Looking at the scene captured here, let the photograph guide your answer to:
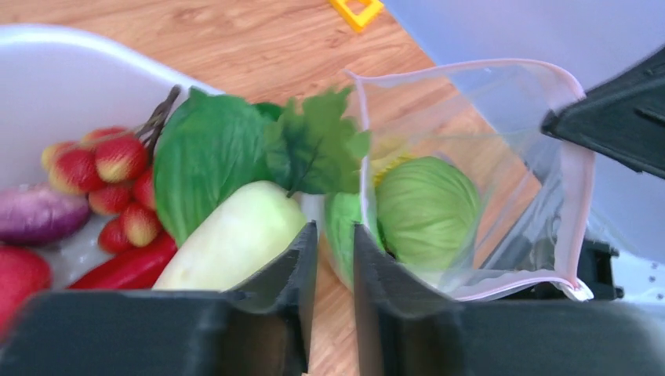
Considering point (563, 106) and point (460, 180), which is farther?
point (460, 180)

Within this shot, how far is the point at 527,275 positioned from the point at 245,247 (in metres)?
0.174

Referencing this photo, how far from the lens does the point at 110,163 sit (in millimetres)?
265

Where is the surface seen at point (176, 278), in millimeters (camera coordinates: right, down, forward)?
(-103, 55, 213)

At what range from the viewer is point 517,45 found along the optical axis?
0.605m

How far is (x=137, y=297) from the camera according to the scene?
0.034m

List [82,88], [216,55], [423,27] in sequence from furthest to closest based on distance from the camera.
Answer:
[423,27], [216,55], [82,88]

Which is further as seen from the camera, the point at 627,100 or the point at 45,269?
the point at 45,269

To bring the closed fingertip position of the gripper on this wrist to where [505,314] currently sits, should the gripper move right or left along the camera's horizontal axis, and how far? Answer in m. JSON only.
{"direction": "right", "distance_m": 0.018}

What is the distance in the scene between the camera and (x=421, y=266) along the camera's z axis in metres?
0.262

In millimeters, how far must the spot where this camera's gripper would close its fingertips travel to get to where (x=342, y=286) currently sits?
281

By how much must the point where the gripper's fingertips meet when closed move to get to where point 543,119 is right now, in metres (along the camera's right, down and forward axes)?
(0.105, -0.054, 0.021)

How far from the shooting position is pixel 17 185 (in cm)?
30.4

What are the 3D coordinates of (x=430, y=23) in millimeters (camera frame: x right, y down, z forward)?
(187, -343, 691)

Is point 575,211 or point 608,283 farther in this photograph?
point 608,283

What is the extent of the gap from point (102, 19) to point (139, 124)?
238 millimetres

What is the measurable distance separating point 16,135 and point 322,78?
37.3cm

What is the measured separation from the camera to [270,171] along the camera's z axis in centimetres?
24.3

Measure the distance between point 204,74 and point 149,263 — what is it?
0.930 ft

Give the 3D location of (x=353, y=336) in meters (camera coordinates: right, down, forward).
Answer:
(0.017, 0.170, 0.394)

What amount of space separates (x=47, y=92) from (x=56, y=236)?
123 mm

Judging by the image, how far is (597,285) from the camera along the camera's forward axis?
0.358m

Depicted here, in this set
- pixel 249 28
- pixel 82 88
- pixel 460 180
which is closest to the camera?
pixel 460 180

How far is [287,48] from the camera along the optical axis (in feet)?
1.742

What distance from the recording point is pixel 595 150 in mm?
163

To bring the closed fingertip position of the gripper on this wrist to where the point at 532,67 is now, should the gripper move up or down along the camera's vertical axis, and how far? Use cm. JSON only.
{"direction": "up", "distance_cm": 7.9}

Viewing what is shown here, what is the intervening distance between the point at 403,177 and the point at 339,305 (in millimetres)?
204
